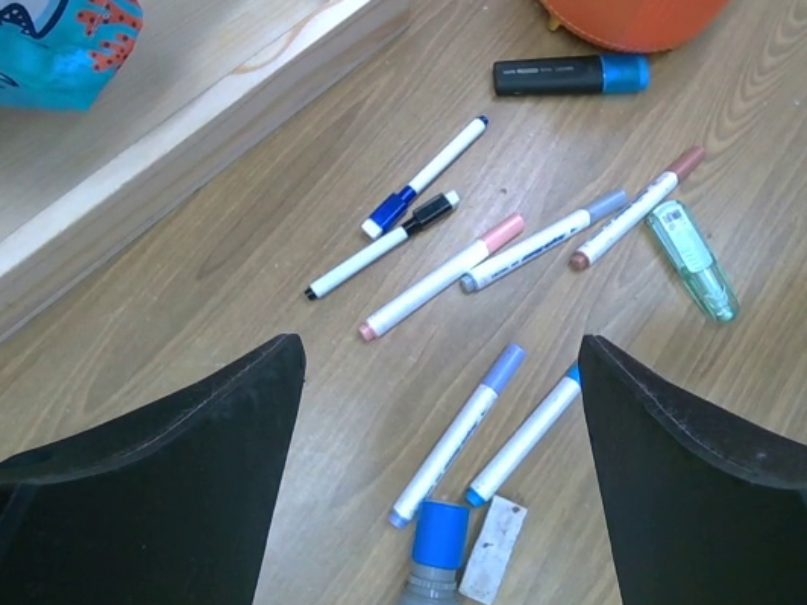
What depth does the camera see the pink-capped pen at (499,235) at, in m? Leave out the unit. -> 0.375
Can I get the width of the blue cap at (439,539), in m? Leave out the unit. -> 0.027
what's the real distance the orange cup at (631,2) to the small white block at (489,558)
I need it in m. Leave out the unit. -> 0.332
